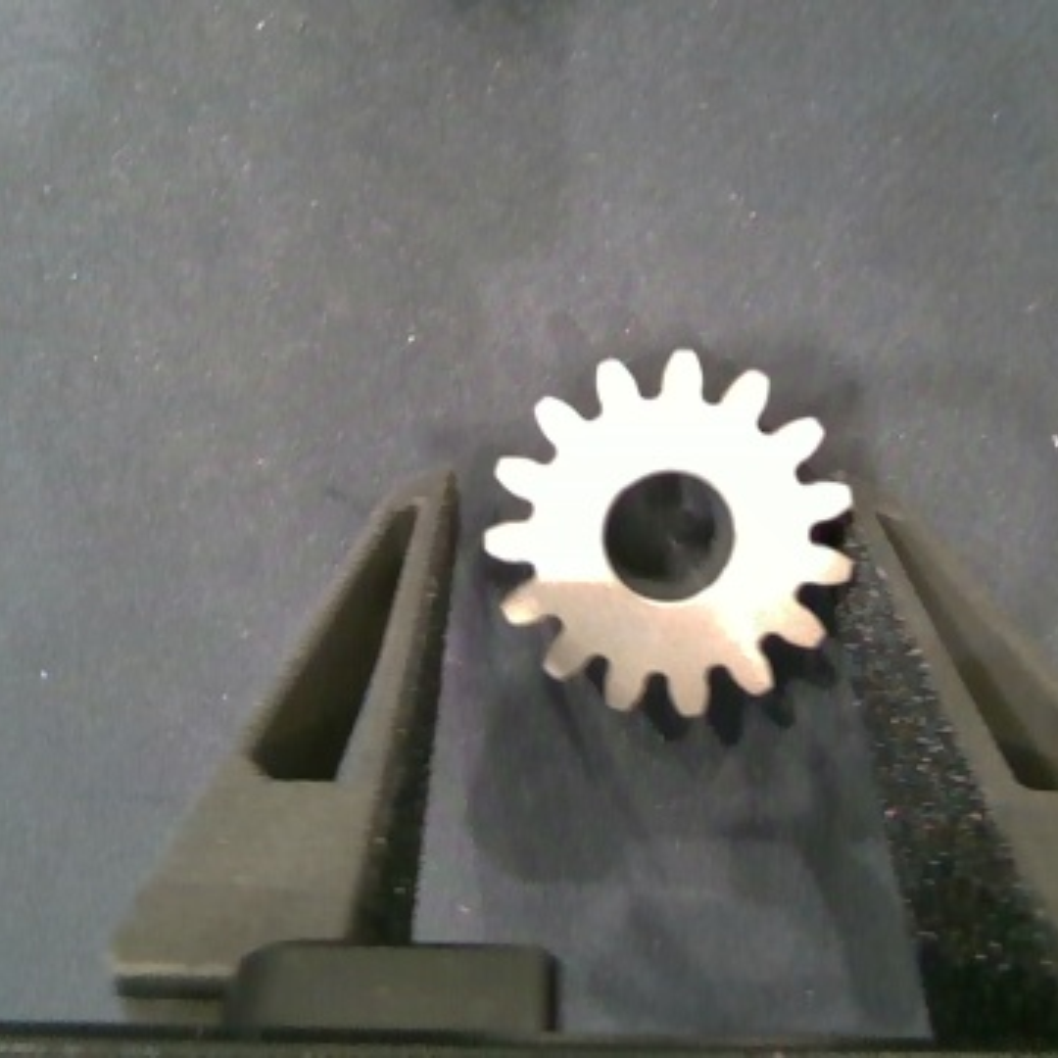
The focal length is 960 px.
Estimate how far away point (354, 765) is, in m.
0.08
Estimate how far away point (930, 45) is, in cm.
12.9
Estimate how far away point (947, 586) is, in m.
0.10
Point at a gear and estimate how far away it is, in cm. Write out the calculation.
Location: (671, 621)
Edge pixels: (489, 533), (809, 533)
Apparent size = 809 - 489 = 320 px
Actual size ≈ 3.5 cm
Depth = focal length × actual size / apparent size = 960 × 3.5 / 320 = 10.5 cm
